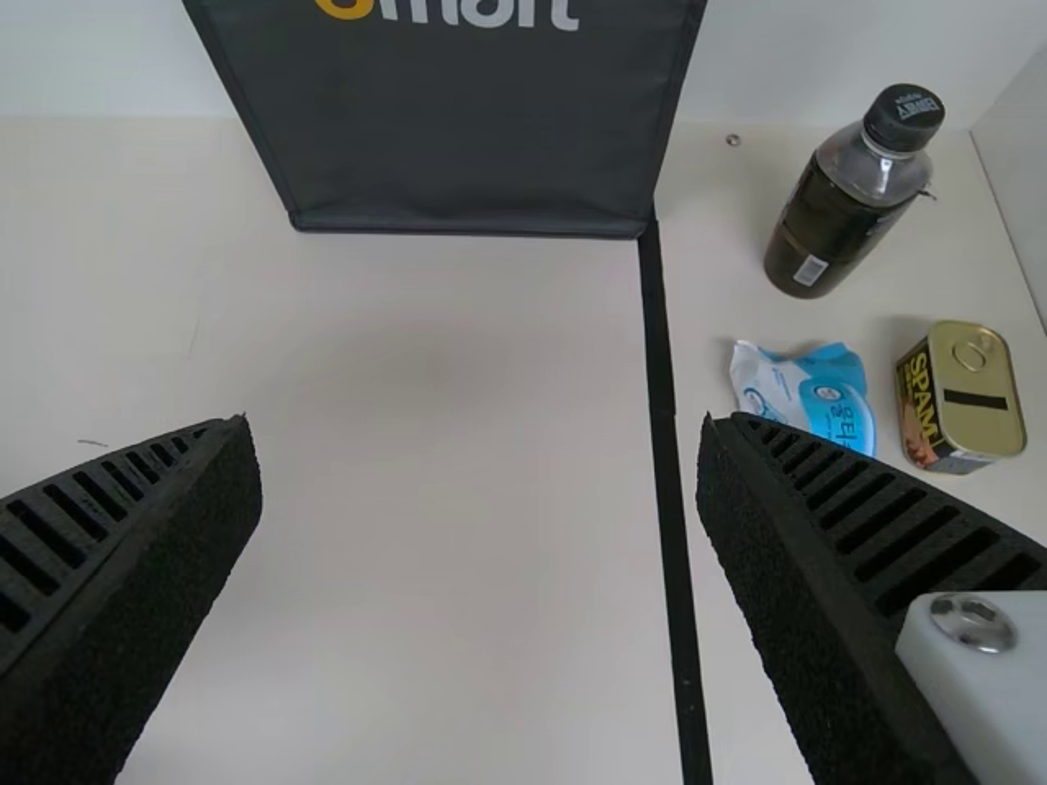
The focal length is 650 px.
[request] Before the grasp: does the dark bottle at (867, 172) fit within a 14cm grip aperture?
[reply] Yes
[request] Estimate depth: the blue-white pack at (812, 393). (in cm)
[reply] 41.3cm, roughly.
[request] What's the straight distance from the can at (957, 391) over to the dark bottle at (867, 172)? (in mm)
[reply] Just about 161mm.
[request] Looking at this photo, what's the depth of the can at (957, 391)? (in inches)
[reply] It's roughly 17.0in from the lens.
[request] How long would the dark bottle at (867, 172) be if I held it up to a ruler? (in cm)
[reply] 16.8cm, roughly.
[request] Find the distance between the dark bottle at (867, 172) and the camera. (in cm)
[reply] I'd estimate 40.1cm.
